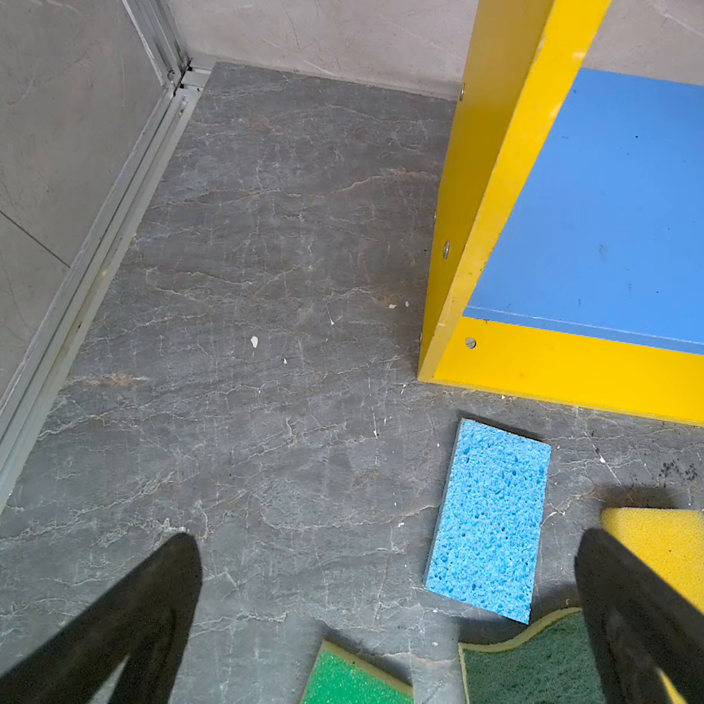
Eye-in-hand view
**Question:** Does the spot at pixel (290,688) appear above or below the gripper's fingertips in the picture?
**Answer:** Below.

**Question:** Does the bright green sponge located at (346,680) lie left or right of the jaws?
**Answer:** Left.

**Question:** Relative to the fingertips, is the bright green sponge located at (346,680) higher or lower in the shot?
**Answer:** Lower.

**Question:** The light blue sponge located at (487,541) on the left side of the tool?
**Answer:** No.

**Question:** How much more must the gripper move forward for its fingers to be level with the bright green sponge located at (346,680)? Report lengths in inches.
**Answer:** 2.9 inches.

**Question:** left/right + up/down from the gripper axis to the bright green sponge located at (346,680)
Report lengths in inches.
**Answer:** 1.1 inches left / 8.5 inches down.

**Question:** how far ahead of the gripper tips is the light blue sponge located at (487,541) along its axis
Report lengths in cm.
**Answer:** 13.8 centimetres.

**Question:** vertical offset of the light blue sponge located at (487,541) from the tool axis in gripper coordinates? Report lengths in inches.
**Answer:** 6.9 inches down.

